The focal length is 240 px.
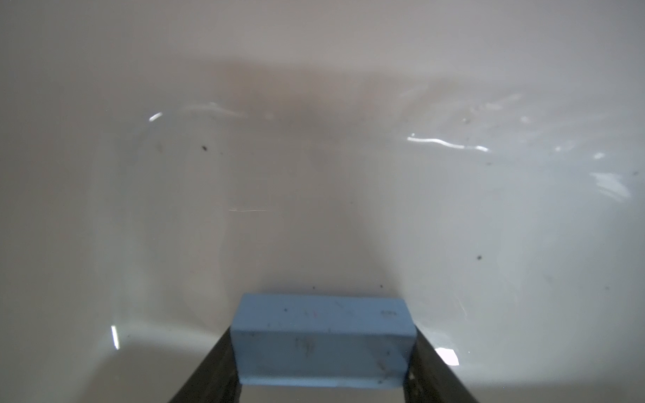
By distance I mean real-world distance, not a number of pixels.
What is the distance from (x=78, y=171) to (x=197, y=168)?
1.79 inches

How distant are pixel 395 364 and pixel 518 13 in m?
0.109

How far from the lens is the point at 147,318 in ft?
0.321

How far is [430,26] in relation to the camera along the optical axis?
0.232 ft

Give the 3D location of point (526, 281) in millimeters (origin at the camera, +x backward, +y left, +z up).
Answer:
(-92, -80, -29)

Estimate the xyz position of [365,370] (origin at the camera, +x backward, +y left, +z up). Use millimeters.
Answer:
(-79, -14, -53)

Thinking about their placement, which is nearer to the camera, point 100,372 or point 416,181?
point 416,181

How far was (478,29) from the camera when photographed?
0.232ft

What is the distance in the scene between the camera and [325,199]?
0.087m

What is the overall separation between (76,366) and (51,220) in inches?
2.52

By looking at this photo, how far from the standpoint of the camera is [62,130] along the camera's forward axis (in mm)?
84

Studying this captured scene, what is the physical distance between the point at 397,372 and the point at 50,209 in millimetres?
141

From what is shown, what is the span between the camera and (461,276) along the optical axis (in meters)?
0.092

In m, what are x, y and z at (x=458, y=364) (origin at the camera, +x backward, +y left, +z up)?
(-0.101, -0.058, -0.065)

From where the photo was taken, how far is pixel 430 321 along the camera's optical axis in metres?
0.097

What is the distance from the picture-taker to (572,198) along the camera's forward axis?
84 millimetres

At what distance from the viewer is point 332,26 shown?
0.235 ft

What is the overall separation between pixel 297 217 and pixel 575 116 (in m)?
0.096

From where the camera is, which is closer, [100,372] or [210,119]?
[210,119]
